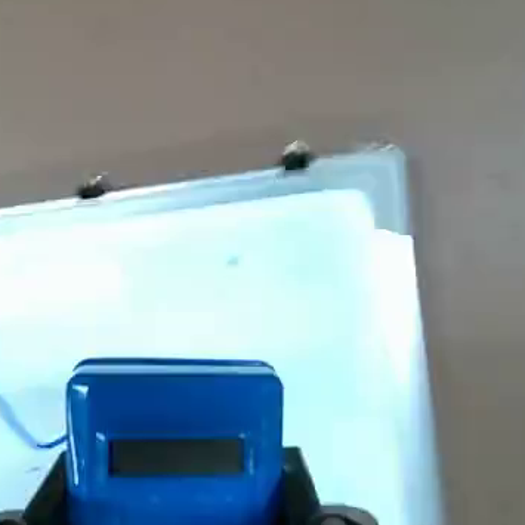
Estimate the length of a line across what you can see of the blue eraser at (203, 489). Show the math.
Physical size ≈ 4.8 cm
Edge pixels: (68, 489), (278, 489)
Size in pixels = 278 − 68 = 210 px
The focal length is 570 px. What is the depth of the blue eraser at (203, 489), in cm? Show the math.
Distance = focal length × physical size ÷ size in pixels = 570 × 4.8 ÷ 210 = 13.0 cm
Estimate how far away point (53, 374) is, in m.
0.334
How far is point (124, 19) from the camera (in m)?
0.344
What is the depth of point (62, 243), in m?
0.336
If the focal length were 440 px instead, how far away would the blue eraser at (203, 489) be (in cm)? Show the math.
Distance = focal length × physical size ÷ size in pixels = 440 × 4.8 ÷ 210 = 10.1 cm
